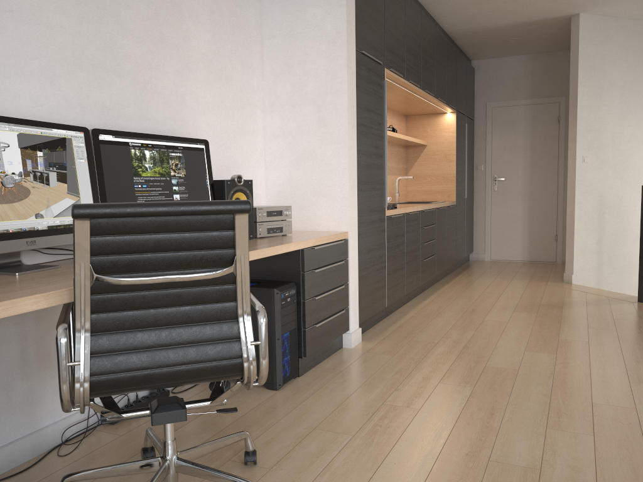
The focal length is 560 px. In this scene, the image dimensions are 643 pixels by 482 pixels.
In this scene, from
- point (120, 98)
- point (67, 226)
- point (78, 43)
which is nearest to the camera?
point (67, 226)

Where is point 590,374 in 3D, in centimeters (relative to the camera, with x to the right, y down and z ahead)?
(145, 72, 300)

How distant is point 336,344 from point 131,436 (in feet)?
4.79

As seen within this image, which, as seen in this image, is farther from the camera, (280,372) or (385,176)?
(385,176)

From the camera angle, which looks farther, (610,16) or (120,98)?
(610,16)

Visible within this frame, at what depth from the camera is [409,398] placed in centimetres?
270

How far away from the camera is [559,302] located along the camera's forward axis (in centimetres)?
482

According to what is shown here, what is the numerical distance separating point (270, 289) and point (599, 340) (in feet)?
7.47

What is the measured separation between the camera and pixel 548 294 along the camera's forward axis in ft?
17.1

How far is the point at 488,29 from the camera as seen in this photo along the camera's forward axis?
601 cm

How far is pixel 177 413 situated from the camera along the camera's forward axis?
1.74 m

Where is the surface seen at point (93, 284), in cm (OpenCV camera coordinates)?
(-62, 12, 151)

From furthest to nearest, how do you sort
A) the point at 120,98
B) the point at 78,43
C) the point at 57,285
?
the point at 120,98, the point at 78,43, the point at 57,285

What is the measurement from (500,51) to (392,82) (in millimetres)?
3174

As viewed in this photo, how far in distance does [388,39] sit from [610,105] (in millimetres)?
2937

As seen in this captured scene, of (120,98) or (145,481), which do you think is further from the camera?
(120,98)

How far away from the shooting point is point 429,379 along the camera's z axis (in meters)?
2.96

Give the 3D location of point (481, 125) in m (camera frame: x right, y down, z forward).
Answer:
(2.16, -1.55, 7.50)

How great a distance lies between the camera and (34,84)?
2138mm

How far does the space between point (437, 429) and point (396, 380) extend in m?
0.61

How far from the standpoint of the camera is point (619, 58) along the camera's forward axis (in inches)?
225

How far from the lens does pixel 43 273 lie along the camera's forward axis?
1884 mm

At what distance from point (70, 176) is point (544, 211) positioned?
6.43 m
